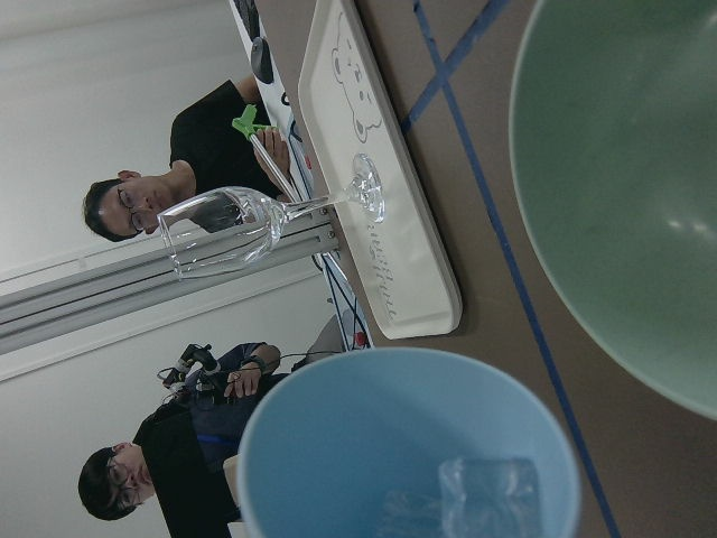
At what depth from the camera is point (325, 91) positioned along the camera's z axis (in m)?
0.55

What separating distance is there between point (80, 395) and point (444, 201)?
2395mm

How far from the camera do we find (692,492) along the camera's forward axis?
238mm

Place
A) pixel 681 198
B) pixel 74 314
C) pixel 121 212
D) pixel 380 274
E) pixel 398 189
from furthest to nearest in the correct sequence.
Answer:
pixel 121 212 → pixel 74 314 → pixel 380 274 → pixel 398 189 → pixel 681 198

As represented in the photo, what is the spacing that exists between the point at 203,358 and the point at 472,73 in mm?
1142

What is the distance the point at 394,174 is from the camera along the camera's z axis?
0.44 m

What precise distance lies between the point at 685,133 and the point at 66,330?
25.30 inches

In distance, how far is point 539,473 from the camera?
183 mm

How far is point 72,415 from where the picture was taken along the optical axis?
228.2cm

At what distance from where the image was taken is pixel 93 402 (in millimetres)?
2307

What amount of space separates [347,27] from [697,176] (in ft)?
1.11

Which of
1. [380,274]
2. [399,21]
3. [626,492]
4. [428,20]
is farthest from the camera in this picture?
[380,274]

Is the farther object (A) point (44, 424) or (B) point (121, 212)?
(A) point (44, 424)

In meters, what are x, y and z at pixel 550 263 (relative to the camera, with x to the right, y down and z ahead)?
(0.069, -0.003, 0.189)

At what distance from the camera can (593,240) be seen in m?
0.18

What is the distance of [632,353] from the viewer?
0.17 metres

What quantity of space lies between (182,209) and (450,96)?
25.4 centimetres

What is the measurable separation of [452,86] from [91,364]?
7.963 feet

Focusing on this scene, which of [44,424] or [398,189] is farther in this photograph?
[44,424]

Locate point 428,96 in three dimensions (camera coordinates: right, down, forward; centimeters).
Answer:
(4.7, -11.8, 35.1)

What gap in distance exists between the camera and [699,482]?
9.13 inches

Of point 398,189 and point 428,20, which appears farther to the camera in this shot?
point 398,189

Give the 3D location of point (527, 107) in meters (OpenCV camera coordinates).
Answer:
(0.057, -0.056, 0.176)
